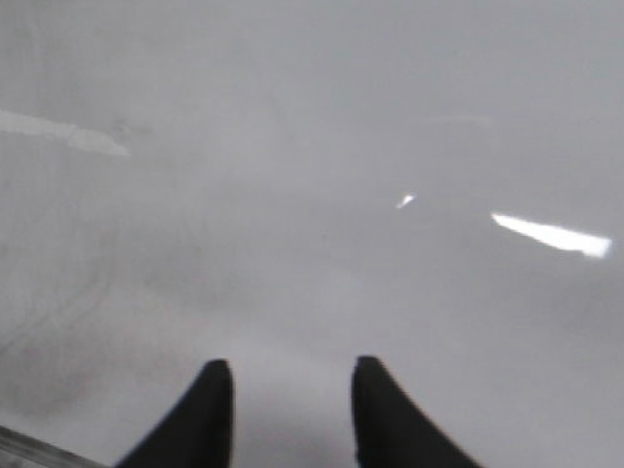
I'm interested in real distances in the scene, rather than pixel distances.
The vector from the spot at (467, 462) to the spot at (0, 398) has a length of 240 millimetres.
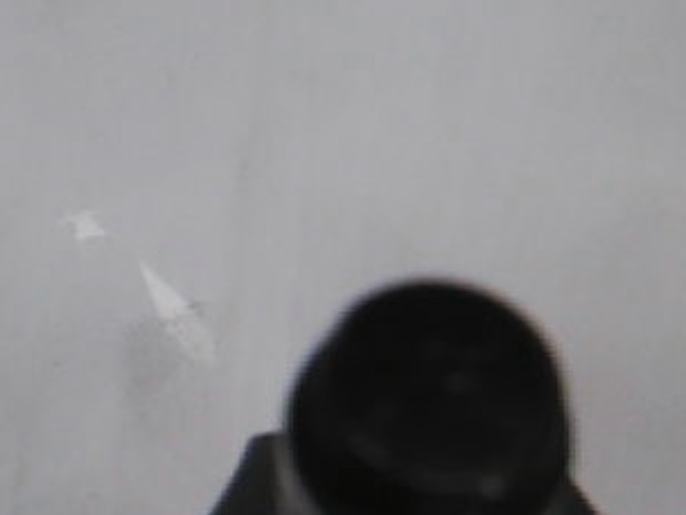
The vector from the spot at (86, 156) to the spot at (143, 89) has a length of 18 millimetres.
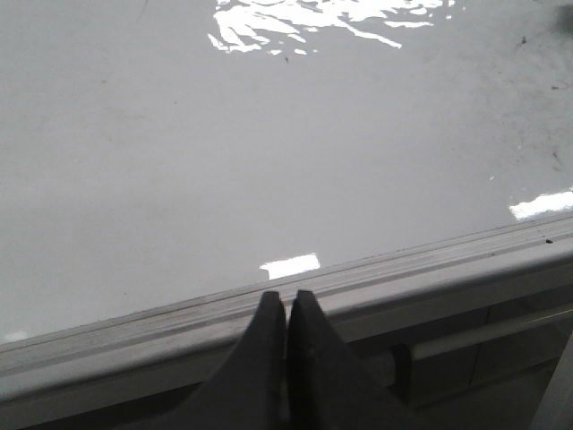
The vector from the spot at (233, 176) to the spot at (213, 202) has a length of 13 millimetres.
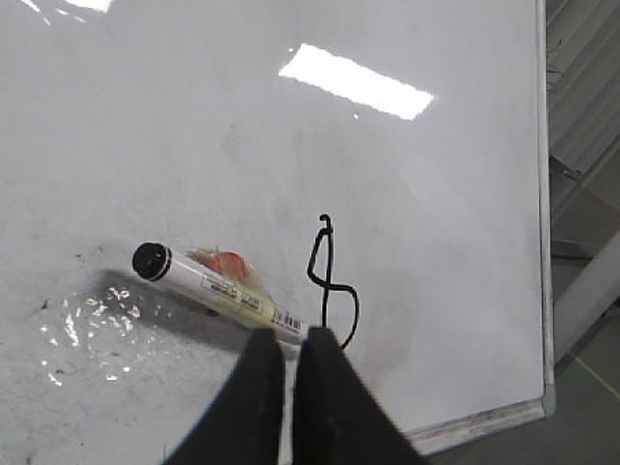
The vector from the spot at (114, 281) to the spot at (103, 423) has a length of 57 millimetres.
